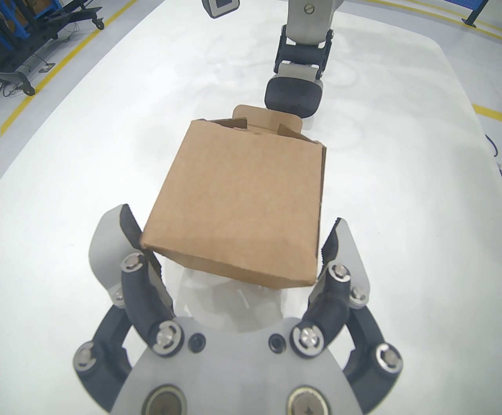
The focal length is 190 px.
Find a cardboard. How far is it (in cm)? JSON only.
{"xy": [236, 209], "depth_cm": 8.6}
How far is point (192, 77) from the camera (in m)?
0.258
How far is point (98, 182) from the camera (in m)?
0.190
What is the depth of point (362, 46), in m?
0.303
